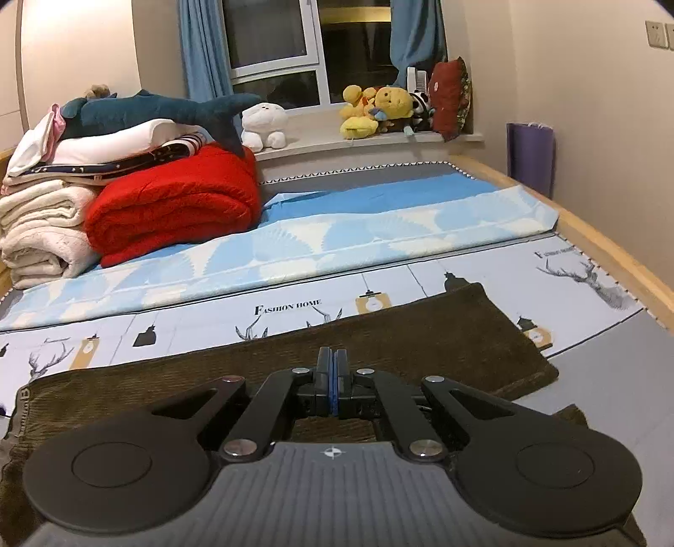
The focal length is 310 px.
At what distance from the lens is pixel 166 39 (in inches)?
46.71

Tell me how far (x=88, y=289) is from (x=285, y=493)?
3.422 ft

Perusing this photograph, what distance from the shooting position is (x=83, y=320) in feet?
2.075

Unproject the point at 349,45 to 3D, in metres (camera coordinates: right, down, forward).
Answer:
(0.109, -1.672, 1.752)

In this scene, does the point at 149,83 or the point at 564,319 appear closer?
the point at 564,319

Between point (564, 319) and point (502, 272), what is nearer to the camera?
point (564, 319)

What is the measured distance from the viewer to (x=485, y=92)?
1136 millimetres

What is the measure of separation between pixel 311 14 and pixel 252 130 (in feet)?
4.079

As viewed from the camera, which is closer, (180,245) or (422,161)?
(180,245)

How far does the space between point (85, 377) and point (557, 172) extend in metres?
1.678

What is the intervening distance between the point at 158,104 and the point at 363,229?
84.1cm

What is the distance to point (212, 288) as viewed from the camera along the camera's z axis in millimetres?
675

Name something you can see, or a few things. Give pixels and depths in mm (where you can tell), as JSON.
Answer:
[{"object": "waistband", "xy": [21, 404]}, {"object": "plush shark", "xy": [160, 112], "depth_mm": 842}, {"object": "folded red blanket", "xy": [177, 202], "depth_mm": 797}]

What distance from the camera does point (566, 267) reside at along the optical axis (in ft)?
1.818

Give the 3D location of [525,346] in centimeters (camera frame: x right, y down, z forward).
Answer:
(28.7, 9.6, 40.3)

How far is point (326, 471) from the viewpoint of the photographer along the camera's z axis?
0.051 metres

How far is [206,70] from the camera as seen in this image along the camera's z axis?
1.486 m

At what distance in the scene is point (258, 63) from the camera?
1785 mm
